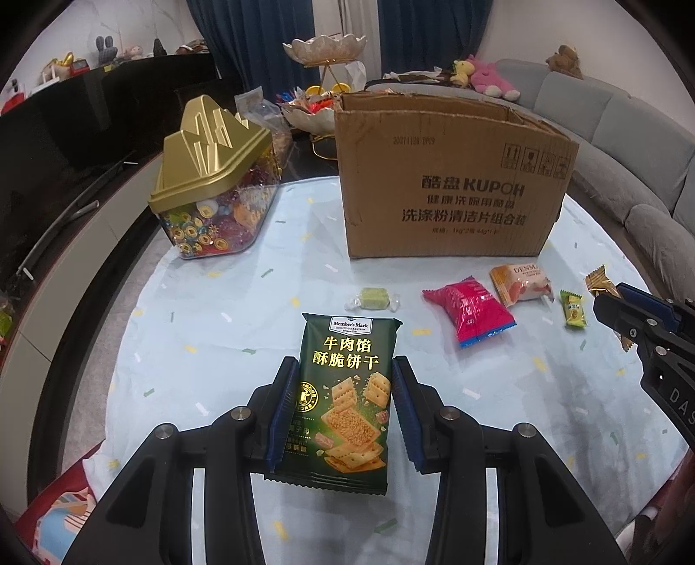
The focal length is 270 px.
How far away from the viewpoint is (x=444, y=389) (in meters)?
0.178

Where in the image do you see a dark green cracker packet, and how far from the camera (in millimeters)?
(343, 390), 110 millimeters

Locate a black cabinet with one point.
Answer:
(87,113)

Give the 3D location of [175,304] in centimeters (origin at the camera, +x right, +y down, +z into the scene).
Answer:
(-19.0, 1.0, 25.8)

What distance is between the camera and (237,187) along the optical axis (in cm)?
26.8

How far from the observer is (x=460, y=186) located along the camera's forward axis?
0.665 ft

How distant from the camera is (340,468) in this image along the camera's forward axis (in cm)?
9.1

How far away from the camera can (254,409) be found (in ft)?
0.257

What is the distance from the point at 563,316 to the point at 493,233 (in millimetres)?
115

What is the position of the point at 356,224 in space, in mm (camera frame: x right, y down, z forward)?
(11, -65, 241)

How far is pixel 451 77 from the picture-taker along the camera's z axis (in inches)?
62.69

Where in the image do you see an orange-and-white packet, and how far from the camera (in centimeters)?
(519, 282), 20.7 centimeters

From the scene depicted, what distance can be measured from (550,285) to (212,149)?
376 millimetres

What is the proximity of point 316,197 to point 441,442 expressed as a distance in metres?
0.366

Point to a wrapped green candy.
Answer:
[373, 299]

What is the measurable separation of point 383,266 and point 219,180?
19.1 cm

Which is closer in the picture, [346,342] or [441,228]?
[346,342]

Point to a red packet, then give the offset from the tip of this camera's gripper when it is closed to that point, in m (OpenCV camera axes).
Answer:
[471,315], offset (0.096, -0.019, 0.055)

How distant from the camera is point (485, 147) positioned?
171mm

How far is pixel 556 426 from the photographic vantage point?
13.9 centimetres

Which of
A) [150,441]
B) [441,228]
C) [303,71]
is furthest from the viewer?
[303,71]

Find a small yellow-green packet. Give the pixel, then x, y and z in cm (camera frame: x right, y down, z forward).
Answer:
[573,308], at (22.8, 1.4, 19.2)
